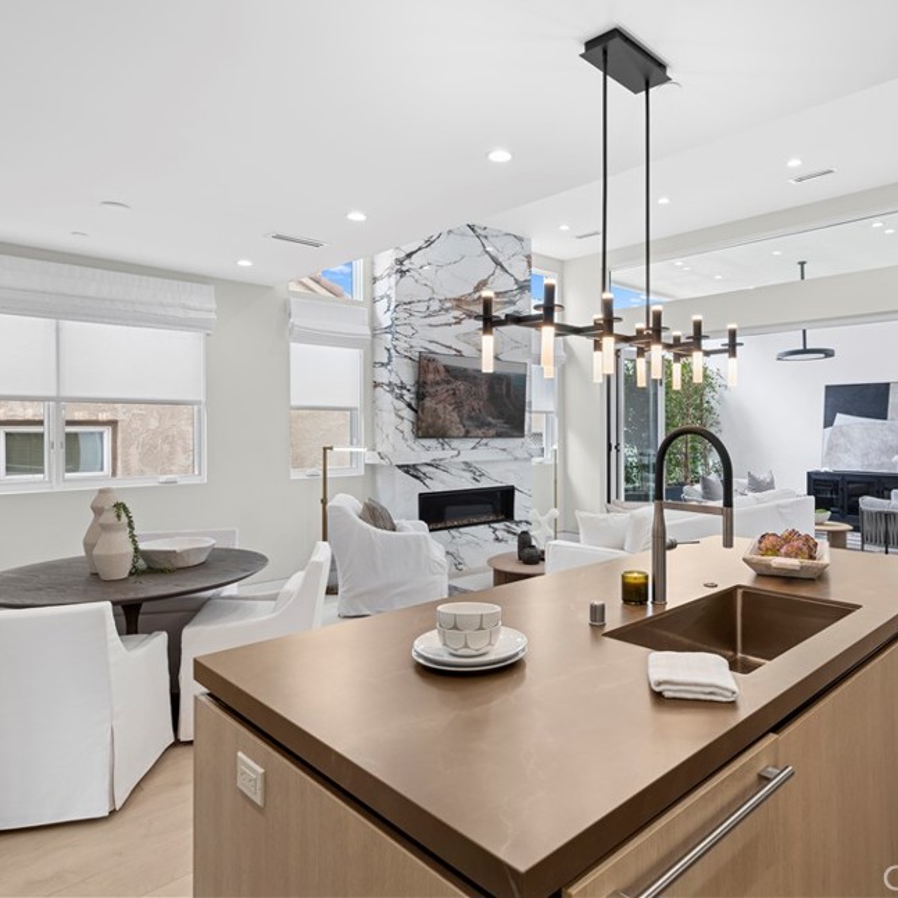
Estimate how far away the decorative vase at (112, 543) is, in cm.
290.0
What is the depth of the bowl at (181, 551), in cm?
318.0
